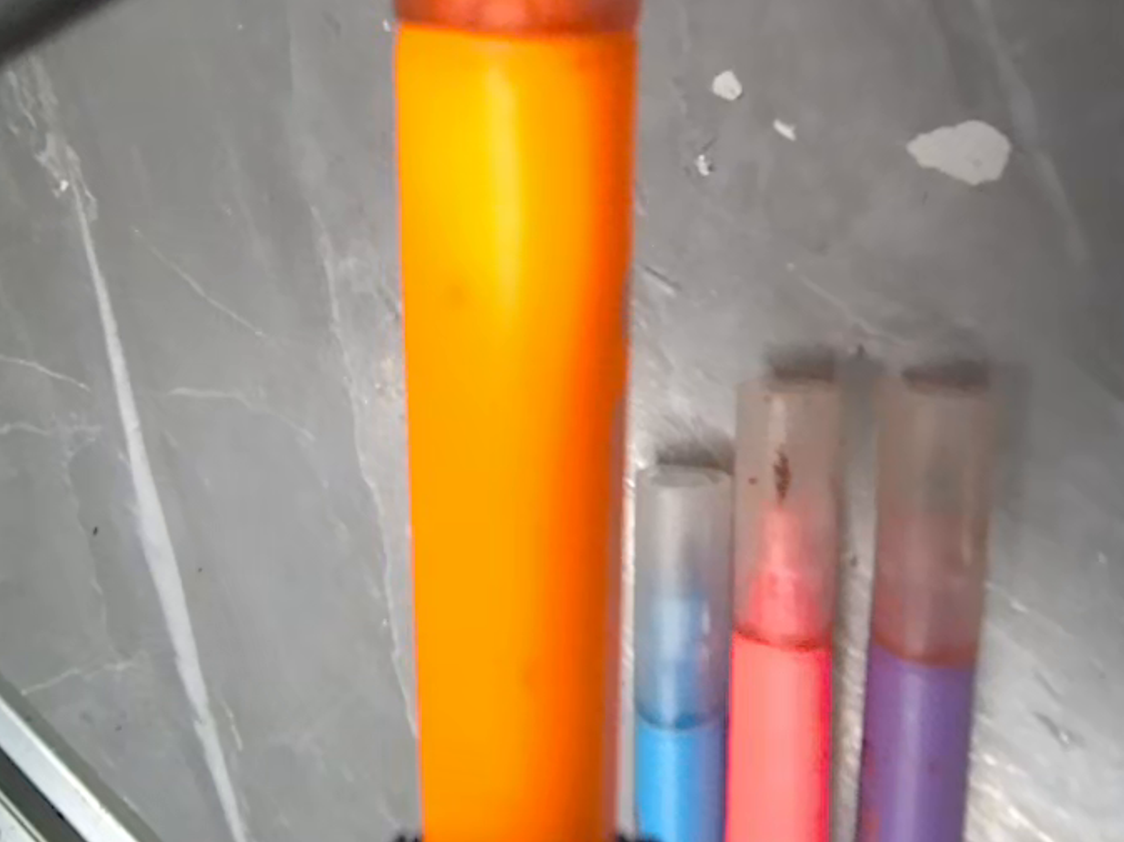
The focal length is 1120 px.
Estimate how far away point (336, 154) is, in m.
0.206
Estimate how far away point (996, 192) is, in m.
0.163
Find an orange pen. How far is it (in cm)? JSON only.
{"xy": [507, 294], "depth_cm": 6.9}
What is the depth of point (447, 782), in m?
0.079
